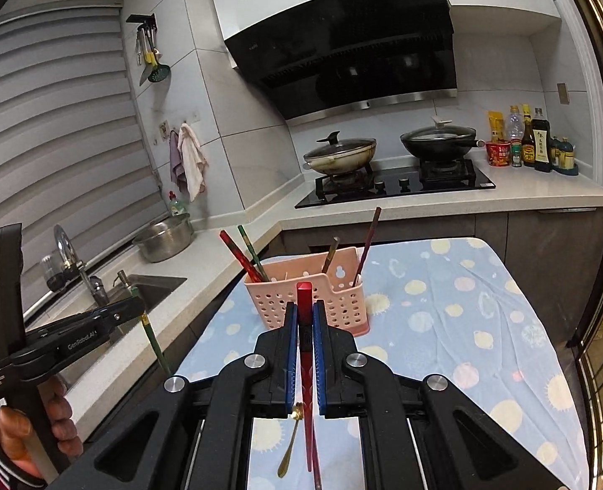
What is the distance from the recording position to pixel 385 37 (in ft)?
2.293

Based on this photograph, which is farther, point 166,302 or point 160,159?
point 160,159

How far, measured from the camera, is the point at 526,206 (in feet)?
1.859

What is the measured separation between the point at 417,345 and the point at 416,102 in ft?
3.778

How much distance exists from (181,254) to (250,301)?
464 millimetres

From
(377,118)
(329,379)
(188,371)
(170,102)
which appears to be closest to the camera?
(329,379)

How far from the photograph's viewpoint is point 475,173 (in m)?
0.822

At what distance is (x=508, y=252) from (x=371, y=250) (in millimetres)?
514

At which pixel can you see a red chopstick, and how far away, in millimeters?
[305,300], 115 millimeters

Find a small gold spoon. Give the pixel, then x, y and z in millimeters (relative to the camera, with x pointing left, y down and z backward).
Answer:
[291,442], at (15, 269, -278)

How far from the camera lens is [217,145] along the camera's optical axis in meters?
0.910

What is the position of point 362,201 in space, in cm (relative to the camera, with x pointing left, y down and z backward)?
(-21.5, -15.4, -89.1)

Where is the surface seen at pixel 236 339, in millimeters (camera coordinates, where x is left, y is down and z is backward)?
(136, 195, -504)

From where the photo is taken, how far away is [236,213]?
3.348ft

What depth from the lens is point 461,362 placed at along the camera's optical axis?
30.9cm

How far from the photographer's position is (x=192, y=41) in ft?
2.342

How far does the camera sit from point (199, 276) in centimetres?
69.4

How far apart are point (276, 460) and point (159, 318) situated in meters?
0.432

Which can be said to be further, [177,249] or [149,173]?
[149,173]
